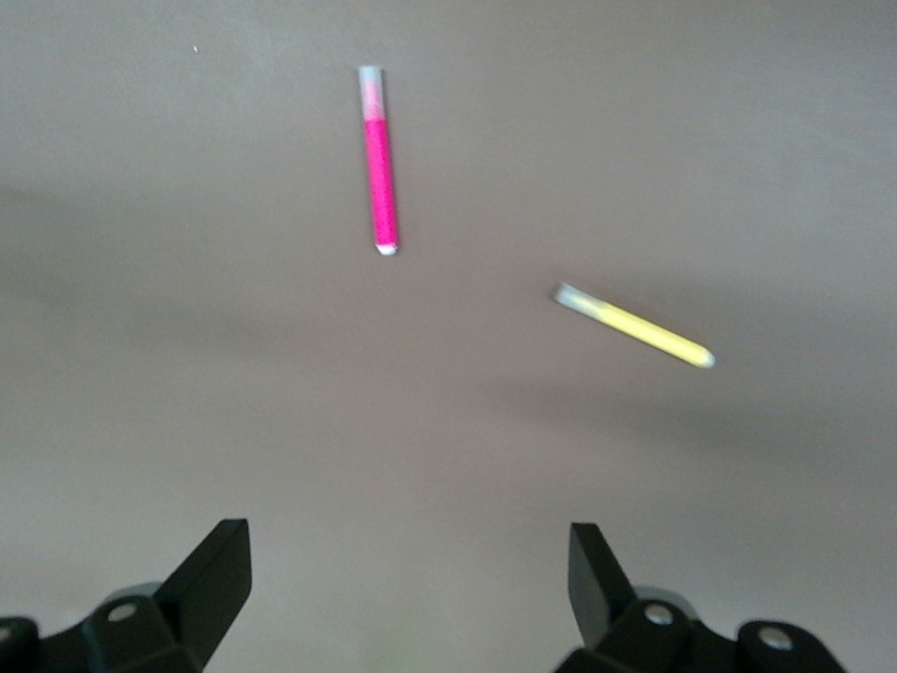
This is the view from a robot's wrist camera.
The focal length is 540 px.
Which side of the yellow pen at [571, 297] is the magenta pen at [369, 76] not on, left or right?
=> Right.
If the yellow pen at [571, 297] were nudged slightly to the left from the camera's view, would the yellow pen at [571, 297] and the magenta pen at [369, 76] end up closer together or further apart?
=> Closer together.
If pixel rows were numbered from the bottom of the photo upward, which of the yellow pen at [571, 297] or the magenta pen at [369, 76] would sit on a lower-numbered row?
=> The yellow pen.
